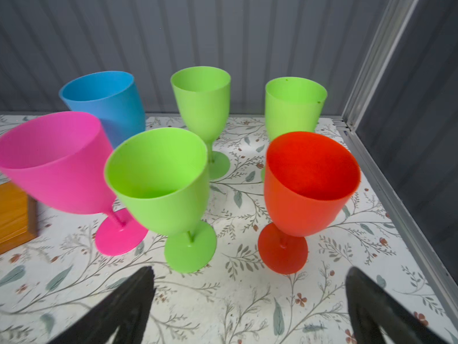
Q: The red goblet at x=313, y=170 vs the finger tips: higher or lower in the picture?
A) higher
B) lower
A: A
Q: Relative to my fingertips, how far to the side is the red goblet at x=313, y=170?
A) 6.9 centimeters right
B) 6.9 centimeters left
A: A
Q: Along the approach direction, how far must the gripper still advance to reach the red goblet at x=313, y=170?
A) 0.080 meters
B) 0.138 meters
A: B
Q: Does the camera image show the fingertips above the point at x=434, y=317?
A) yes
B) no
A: A
